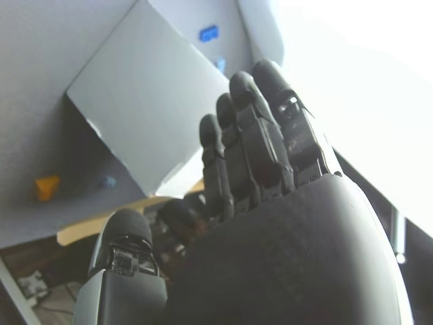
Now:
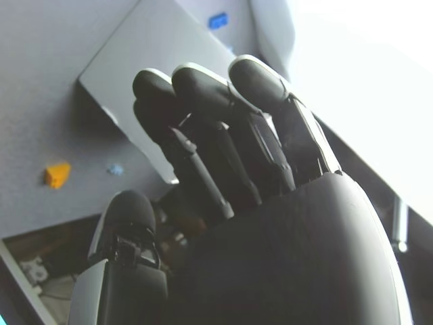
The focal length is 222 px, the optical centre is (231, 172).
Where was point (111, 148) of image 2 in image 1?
[103, 160]
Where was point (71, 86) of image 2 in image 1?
[58, 99]
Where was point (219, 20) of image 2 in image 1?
[210, 33]
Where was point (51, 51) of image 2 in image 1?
[36, 66]
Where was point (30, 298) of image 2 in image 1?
[21, 311]
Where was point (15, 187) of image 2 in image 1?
[3, 200]
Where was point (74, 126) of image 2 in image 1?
[63, 139]
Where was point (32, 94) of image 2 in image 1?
[18, 108]
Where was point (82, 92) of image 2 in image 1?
[69, 105]
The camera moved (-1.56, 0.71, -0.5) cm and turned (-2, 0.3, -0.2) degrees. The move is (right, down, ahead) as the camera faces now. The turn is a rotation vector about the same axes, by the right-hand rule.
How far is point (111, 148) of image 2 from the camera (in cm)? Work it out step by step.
Match in image 1: (103, 160)
Lens distortion: small
Corrected for the turn = (103, 160) rotated by (2, -0.3, 0.2) degrees = (101, 152)
Shift in x = 101 - 111 = -10 px
Pixels from centre = 101 - 231 = -130 px
Depth = (focal length * move right - pixels from centre * move ahead) / shift = (222 * (-1.56) - (-130) * (-0.5)) / (-10) = (-346.32 - 65) / (-10) = -411.32 / (-10) = 41.1 cm
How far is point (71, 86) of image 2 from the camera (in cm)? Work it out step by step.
Match in image 1: (58, 99)
Lens distortion: small
Corrected for the turn = (58, 99) rotated by (2, -0.3, 0.2) degrees = (54, 89)
Shift in x = 54 - 71 = -17 px
Pixels from centre = 54 - 231 = -177 px
Depth = (focal length * move right - pixels from centre * move ahead) / shift = (222 * (-1.56) - (-177) * (-0.5)) / (-17) = (-346.32 - 88.5) / (-17) = -434.82 / (-17) = 25.6 cm
